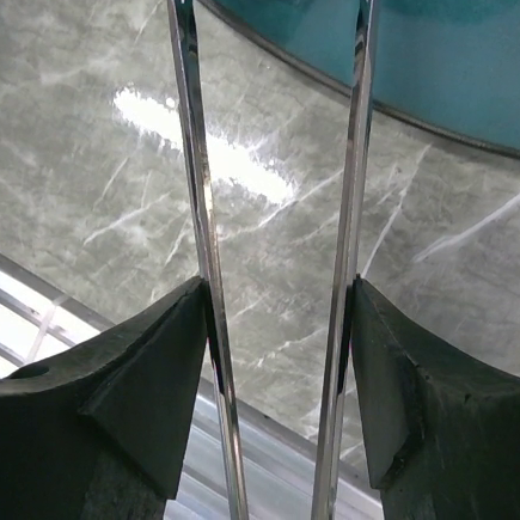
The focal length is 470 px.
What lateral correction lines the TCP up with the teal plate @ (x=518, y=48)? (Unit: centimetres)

About 8.0 cm right.

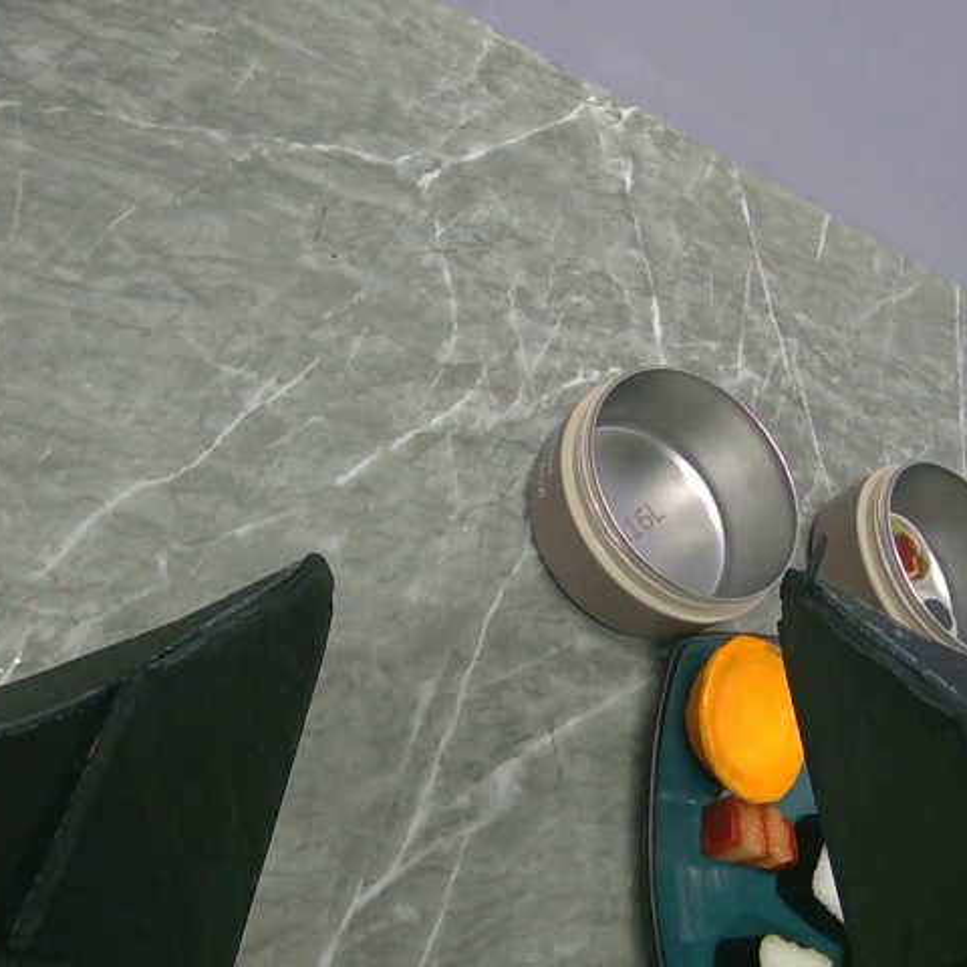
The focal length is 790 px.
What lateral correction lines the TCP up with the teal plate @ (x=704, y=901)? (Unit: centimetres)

About 5.2 cm right.

